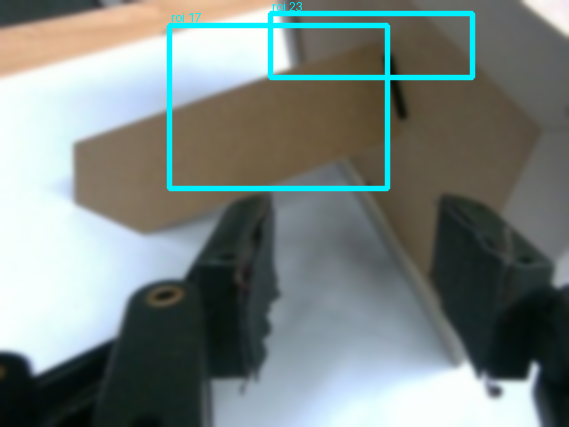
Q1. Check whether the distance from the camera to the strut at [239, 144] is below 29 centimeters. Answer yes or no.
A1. Yes

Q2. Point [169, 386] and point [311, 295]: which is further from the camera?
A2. point [311, 295]

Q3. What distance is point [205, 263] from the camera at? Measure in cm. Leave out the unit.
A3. 7.8

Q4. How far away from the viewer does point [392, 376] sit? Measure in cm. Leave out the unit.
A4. 22.0

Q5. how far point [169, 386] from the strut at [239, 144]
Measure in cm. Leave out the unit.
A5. 17.1

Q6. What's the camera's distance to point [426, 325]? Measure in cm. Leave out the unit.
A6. 24.4

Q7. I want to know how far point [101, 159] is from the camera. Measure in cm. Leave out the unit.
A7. 24.1

